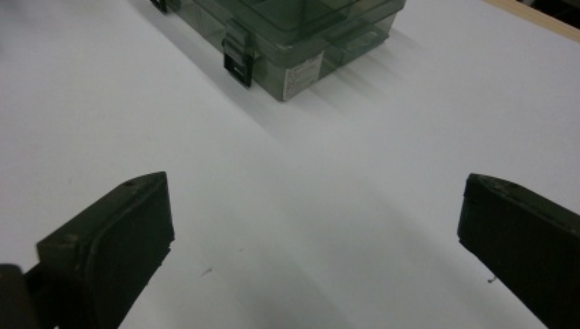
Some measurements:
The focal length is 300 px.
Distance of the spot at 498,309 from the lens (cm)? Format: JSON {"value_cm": 14.6}
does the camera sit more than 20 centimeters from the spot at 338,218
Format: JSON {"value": false}
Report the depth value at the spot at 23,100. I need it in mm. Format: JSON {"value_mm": 193}
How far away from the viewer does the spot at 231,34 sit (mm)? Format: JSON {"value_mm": 193}
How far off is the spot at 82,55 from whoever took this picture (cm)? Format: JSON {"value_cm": 22.1}
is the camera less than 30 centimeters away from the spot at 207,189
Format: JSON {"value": true}
